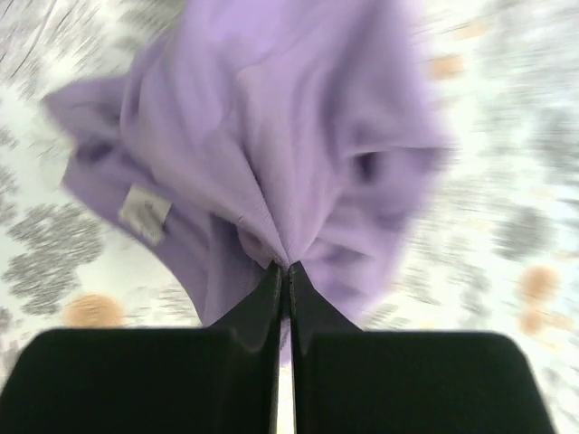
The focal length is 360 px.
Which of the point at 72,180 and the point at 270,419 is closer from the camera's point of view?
the point at 270,419

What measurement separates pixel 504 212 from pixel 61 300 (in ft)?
1.36

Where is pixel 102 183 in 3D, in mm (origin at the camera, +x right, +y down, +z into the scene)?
(-122, -24, 230)

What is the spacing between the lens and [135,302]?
0.935 feet

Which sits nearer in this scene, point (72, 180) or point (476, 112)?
point (72, 180)

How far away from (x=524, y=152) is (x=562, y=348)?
241 mm

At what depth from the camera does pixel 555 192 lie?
376mm

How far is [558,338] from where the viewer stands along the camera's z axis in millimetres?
409

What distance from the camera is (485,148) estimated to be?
1.136 feet

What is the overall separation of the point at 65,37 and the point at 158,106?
141mm

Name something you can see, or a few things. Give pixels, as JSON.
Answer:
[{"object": "t-shirt", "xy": [270, 136]}]

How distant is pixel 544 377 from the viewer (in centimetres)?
41.2

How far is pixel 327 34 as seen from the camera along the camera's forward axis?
216 millimetres

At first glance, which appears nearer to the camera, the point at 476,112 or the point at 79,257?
the point at 79,257

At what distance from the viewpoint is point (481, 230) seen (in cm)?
35.9

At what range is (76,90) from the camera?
0.24m

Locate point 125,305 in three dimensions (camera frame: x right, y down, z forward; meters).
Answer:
(-0.132, 0.067, 0.283)

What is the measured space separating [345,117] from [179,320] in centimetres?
21.0
